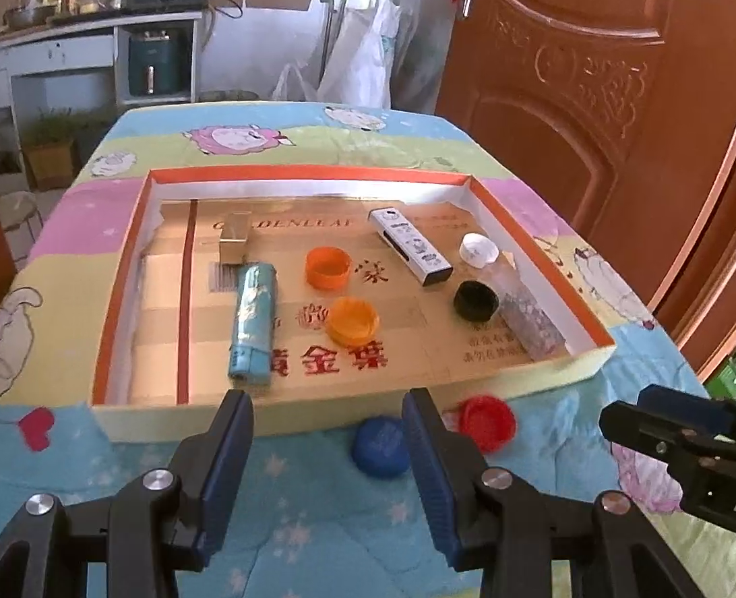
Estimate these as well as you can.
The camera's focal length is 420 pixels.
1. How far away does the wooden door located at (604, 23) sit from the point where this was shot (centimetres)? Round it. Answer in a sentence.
The range from the camera to the wooden door located at (604, 23) is 53 cm.
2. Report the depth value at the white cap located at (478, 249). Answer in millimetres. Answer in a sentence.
The estimated depth of the white cap located at (478, 249) from the camera is 314 mm.
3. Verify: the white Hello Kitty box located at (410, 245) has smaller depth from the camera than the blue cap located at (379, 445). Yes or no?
No.
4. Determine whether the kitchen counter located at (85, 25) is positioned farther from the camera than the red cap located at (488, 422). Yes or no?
Yes.
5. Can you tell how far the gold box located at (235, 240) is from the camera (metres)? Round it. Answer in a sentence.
In camera coordinates, the gold box located at (235, 240) has a depth of 0.25 m.
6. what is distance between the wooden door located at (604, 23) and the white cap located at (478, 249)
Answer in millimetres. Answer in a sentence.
The real-world distance between the wooden door located at (604, 23) and the white cap located at (478, 249) is approximately 609 mm.
